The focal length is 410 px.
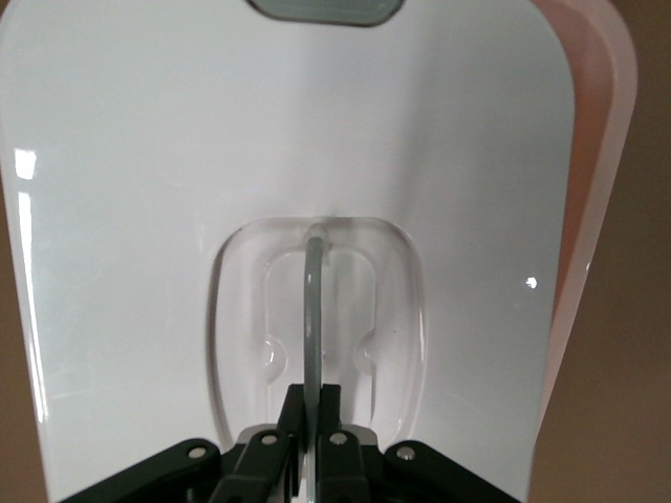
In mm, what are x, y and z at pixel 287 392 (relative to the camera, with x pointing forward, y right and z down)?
(152, -19, 51)

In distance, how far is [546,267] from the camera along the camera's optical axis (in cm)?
20.9

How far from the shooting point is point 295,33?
0.18m

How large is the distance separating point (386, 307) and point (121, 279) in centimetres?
13.5

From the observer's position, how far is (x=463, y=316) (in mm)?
214

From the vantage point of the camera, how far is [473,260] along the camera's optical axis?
0.681 ft

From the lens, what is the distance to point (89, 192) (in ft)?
0.63

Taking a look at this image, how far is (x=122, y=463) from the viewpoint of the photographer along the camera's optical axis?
0.753ft

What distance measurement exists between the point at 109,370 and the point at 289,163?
14.5cm

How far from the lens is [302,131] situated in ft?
0.62

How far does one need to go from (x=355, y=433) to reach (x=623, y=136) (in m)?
0.24

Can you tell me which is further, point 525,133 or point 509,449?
point 509,449

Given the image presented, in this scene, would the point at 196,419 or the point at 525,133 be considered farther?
the point at 196,419

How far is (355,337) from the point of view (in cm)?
21.4

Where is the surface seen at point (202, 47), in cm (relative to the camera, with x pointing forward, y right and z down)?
(17.8, -6.0, -9.2)

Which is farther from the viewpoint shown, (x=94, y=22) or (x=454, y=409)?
(x=454, y=409)

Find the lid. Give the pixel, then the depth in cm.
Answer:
(136, 211), 19.6 cm

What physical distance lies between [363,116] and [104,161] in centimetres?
12.3
